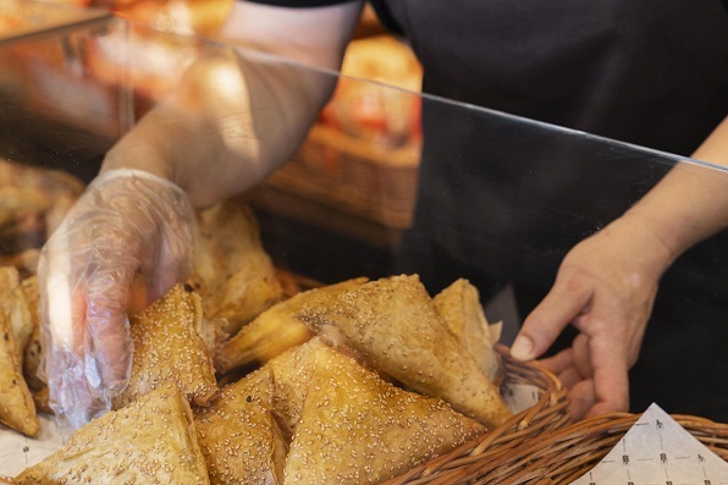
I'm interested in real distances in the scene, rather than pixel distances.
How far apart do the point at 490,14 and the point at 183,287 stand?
551 mm

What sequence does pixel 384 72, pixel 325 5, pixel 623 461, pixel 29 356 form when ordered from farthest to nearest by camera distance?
pixel 384 72, pixel 325 5, pixel 29 356, pixel 623 461

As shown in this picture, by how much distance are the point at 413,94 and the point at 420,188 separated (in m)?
0.12

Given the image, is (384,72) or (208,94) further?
(384,72)

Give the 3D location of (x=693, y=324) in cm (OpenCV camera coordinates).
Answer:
(25, 6, 88)

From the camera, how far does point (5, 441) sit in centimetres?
90

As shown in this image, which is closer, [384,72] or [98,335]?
[98,335]

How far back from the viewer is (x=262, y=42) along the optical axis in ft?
4.82

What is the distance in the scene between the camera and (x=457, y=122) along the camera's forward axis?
1.04m

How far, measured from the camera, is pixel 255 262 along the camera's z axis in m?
1.02

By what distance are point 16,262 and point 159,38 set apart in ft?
1.33

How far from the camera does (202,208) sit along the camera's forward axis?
1.06m

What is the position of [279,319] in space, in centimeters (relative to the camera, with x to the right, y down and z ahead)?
(-7, 6, 92)

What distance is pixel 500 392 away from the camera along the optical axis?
0.89 meters

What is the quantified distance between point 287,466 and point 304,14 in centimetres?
82

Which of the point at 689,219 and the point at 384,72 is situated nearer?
the point at 689,219

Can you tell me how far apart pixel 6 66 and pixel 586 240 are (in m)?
0.76

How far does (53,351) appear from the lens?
0.93 metres

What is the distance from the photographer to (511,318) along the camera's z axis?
910mm

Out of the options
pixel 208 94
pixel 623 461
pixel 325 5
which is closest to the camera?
pixel 623 461

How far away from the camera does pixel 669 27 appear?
4.14ft

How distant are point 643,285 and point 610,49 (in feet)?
1.55

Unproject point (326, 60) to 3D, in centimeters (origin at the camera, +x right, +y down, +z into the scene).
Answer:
(-5, -24, 150)
